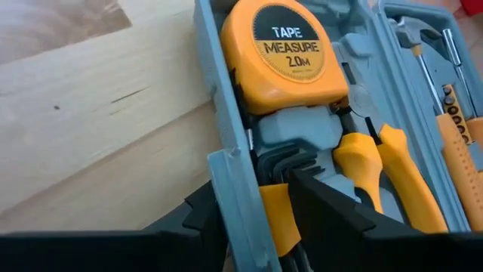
(1) You're looking through the wrist camera. How would you move to aim straight at the tape measure at <287, 56>?
Solution: right: 7 millimeters; up: 53 millimeters
(2) tcp to the tape measure at <287, 56> along the approach axis, how far
Solution: 8 millimeters
(3) Range to the case at <226, 181>?
Solution: 82 millimeters
